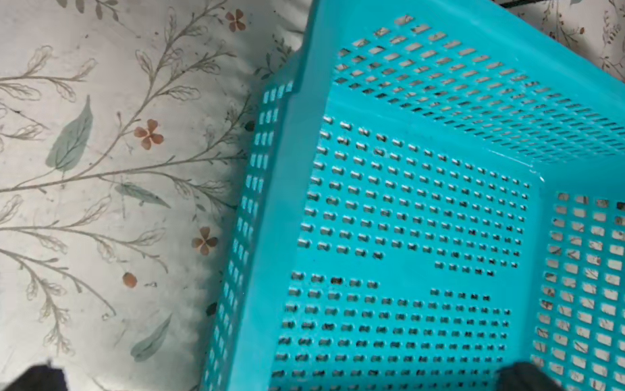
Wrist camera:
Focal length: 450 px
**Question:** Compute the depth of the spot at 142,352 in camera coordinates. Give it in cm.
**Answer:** Approx. 23.9 cm.

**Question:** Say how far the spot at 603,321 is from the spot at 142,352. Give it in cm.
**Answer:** Approx. 34.0 cm.

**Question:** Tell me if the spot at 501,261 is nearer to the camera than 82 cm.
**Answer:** Yes.

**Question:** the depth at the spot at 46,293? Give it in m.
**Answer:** Approx. 0.209 m.

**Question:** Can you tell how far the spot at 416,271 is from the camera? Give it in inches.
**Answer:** Approx. 13.4 in.

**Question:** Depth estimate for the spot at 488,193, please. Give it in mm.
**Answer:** Approx. 375 mm.

